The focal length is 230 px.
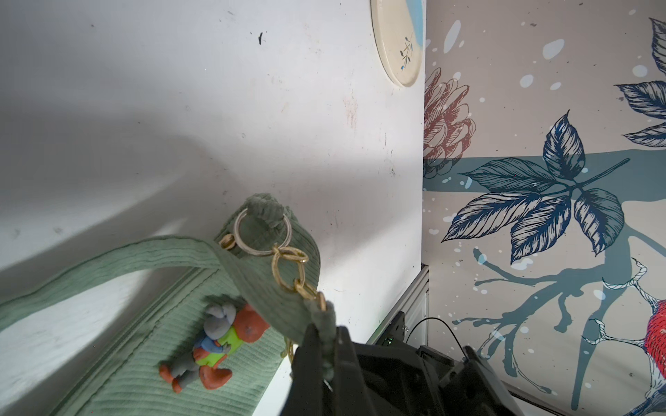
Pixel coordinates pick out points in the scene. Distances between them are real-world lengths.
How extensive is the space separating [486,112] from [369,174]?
0.396 meters

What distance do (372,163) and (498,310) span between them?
559mm

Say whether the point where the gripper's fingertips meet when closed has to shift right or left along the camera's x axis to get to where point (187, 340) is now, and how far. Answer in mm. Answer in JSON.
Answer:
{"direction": "left", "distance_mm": 103}

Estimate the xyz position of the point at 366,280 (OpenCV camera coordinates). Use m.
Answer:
(0.065, 0.127, 0.410)

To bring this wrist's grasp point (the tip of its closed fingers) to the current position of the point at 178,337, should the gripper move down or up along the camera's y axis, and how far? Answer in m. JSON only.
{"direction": "down", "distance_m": 0.039}

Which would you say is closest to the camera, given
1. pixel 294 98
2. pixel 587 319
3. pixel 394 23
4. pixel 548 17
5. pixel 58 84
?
pixel 58 84

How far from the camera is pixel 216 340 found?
16.9 centimetres

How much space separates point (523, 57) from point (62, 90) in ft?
2.379

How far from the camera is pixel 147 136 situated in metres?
0.153

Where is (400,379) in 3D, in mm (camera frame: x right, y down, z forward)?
(42, 98, 138)

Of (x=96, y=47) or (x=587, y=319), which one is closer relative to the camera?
(x=96, y=47)

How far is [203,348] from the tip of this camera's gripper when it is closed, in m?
0.121

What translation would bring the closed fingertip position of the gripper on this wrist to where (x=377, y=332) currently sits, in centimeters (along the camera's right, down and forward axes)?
(9.6, 18.9, 36.9)

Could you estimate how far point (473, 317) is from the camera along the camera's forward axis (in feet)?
2.201

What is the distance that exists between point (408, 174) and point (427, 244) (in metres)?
0.285

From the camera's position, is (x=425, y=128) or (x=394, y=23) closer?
(x=394, y=23)

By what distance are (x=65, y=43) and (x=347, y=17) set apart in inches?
11.63

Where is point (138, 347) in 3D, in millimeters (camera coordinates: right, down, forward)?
(-119, 85, 146)

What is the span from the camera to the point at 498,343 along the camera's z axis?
2.108 feet

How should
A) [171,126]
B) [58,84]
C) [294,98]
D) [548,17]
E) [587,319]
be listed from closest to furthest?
[58,84], [171,126], [294,98], [548,17], [587,319]

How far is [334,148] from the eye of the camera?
31.1 centimetres

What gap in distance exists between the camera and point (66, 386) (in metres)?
0.133

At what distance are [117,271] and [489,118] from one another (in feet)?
2.317

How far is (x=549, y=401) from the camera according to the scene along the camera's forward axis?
59.1 centimetres

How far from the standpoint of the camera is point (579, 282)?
0.516m

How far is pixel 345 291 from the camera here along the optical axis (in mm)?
359

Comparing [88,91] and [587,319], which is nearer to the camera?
[88,91]
